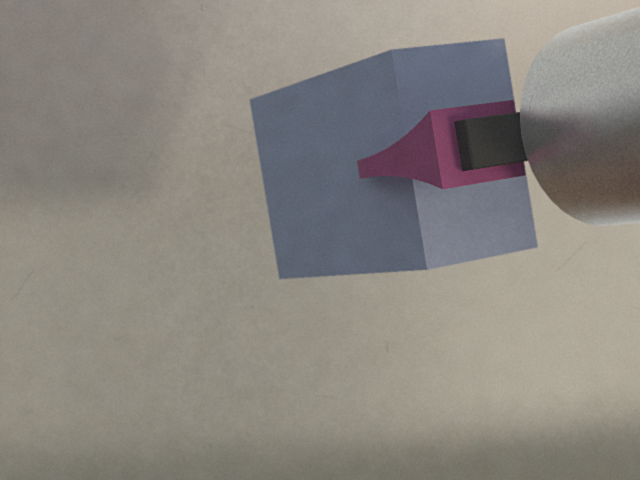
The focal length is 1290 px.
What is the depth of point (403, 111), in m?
0.445
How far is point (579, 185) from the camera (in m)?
0.374
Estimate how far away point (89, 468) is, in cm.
82.7
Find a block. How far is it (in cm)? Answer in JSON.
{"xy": [378, 209], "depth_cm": 46.7}
